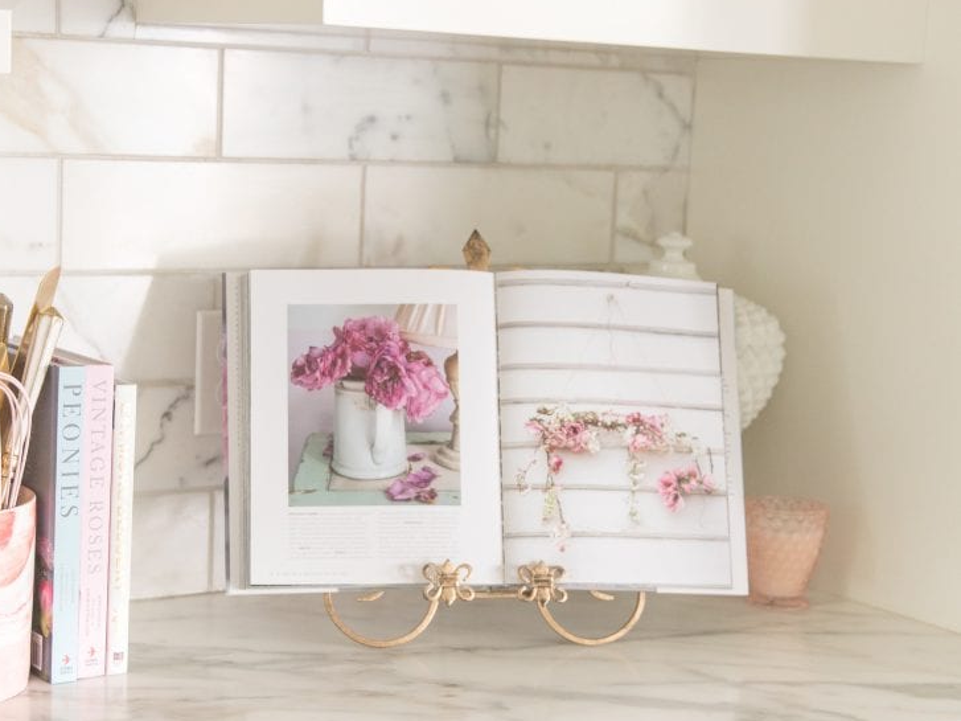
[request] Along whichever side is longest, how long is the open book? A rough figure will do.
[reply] 0.4 metres
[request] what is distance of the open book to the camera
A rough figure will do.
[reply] 2.2 metres
